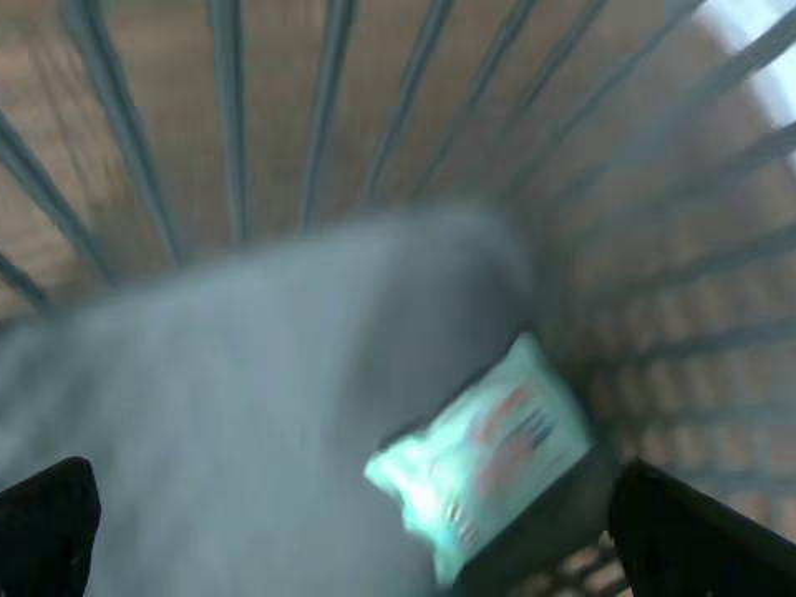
Q: What left-right shift would put the TCP in line with the snack bag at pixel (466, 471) in centimetres? Answer in JSON. Positive means right.
A: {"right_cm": 6.6}
Q: gripper pushed 30 centimeters where it points... still short of the snack bag? Answer in JSON.
A: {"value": false}
